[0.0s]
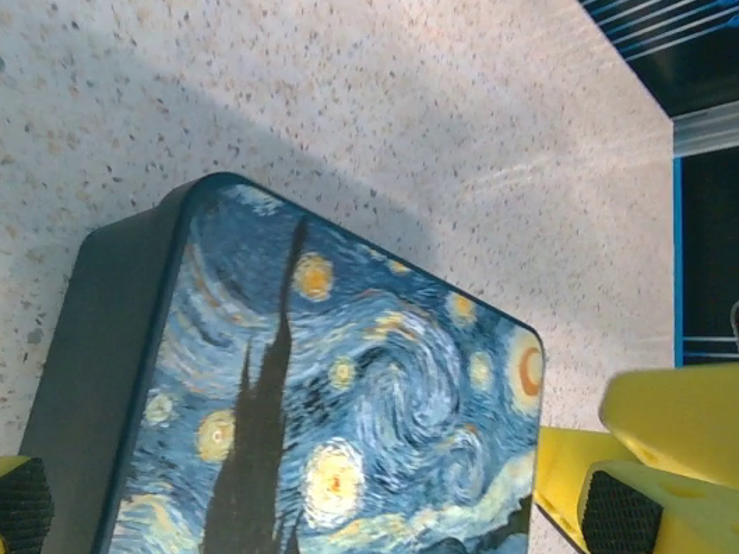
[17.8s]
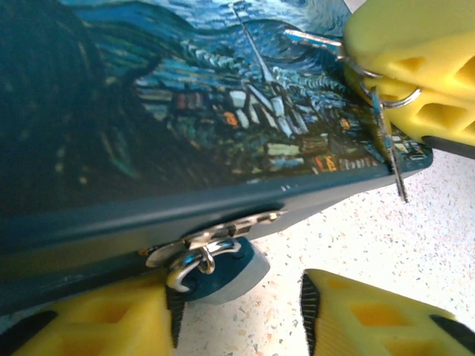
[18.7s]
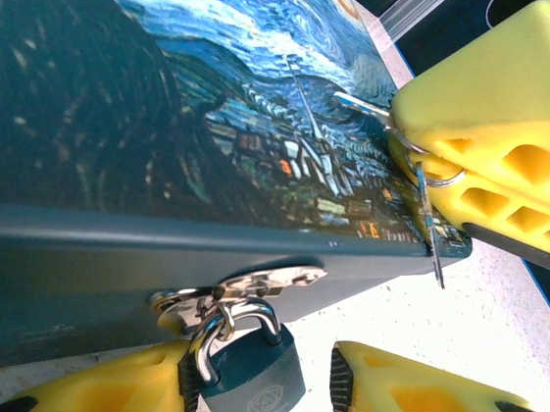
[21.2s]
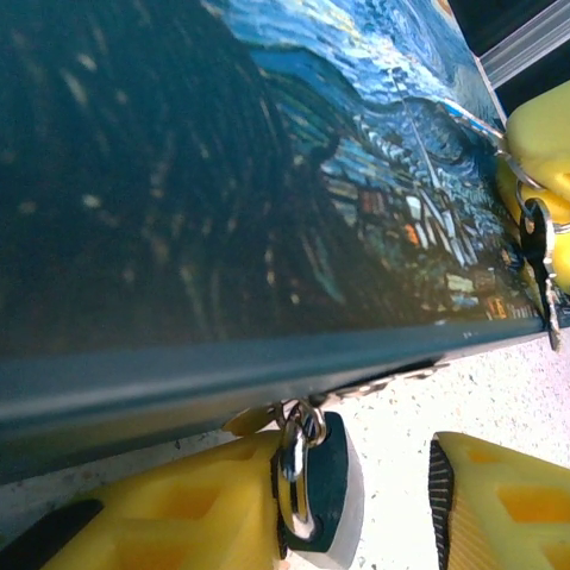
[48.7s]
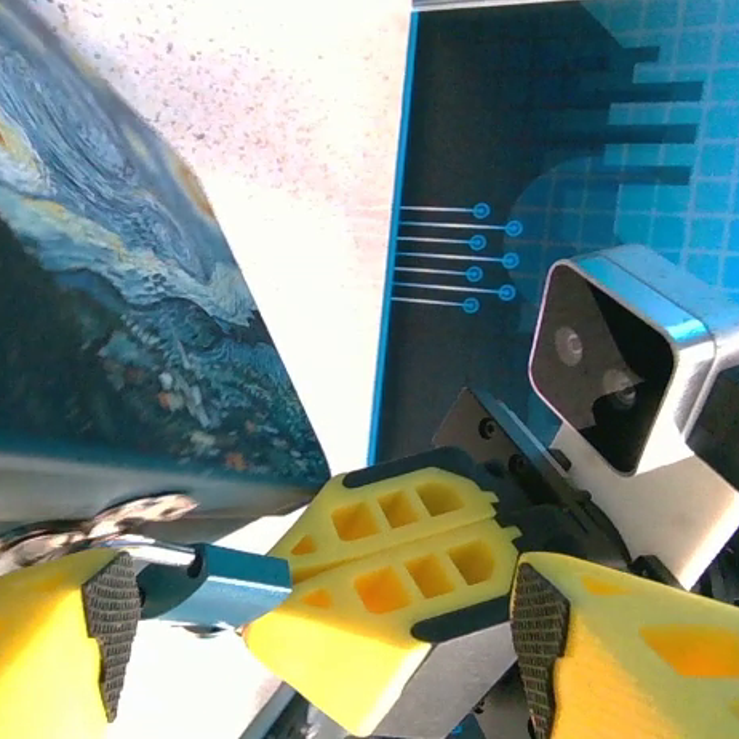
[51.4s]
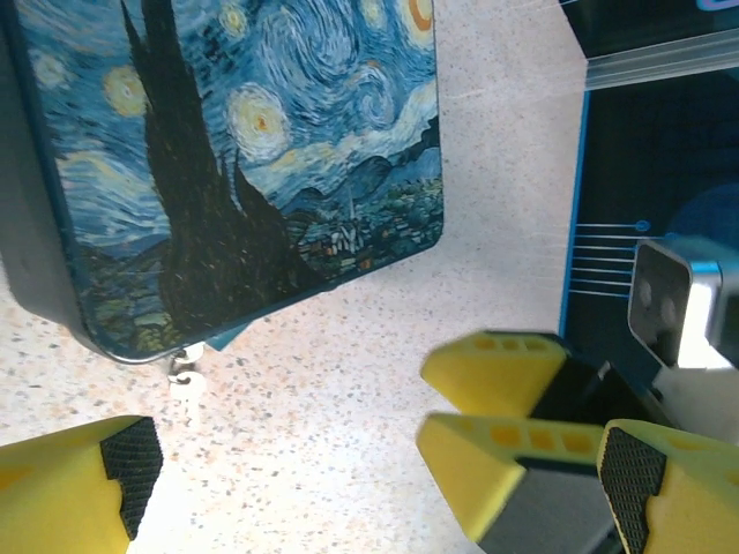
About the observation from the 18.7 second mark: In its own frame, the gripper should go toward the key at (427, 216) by 3.8 cm right and 3.3 cm up.
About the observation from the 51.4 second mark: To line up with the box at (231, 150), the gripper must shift left.
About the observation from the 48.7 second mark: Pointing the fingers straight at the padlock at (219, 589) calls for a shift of 2.0 cm left and 2.7 cm down.
